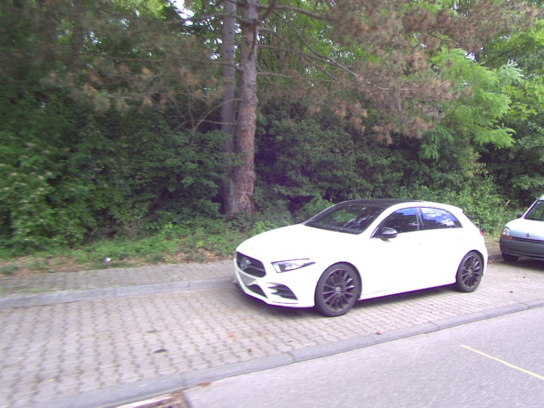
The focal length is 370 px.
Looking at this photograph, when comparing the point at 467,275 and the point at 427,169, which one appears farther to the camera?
the point at 427,169

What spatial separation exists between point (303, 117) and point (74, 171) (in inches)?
221

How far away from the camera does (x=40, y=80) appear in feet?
17.3

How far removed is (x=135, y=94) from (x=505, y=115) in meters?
12.2

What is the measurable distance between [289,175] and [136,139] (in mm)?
3748

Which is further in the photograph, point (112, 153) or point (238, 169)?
point (238, 169)

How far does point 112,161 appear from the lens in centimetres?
756

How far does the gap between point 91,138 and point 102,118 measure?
3.07ft

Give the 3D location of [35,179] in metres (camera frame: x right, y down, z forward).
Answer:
(-3.83, -0.38, 6.35)

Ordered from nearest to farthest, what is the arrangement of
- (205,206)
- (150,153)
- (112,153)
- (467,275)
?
(467,275) < (112,153) < (150,153) < (205,206)

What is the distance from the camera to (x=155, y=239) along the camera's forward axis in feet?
24.7

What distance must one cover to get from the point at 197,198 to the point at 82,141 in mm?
2620

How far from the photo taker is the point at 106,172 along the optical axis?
304 inches

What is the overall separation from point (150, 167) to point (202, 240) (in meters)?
1.86

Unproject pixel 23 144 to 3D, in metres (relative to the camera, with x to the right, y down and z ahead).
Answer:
(-4.26, -0.99, 6.73)

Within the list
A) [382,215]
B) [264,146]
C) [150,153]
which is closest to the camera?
[382,215]

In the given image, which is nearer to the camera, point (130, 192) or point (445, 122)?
point (130, 192)

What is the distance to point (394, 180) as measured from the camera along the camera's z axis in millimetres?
12319

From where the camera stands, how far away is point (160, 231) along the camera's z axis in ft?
24.3

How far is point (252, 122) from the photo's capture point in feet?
30.9

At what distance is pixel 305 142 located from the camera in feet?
33.3

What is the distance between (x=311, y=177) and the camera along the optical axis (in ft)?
33.9

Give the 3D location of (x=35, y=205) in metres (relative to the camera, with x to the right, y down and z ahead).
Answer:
(-4.02, 0.02, 6.68)
